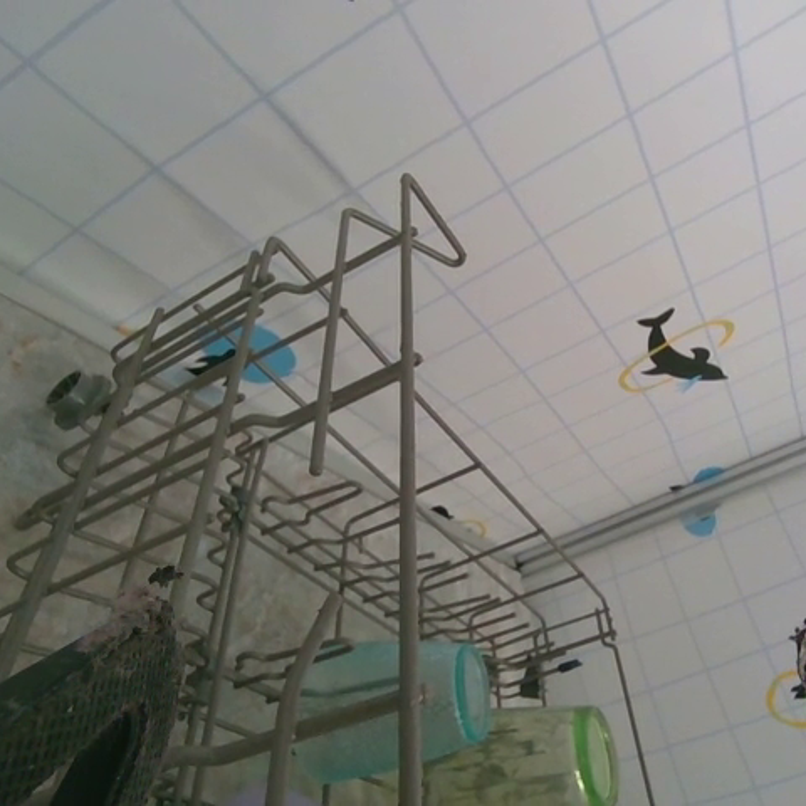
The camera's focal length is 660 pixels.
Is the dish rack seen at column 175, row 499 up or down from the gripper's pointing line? down
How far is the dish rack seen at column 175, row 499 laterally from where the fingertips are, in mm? 210 to the left
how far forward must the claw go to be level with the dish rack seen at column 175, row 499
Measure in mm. 285
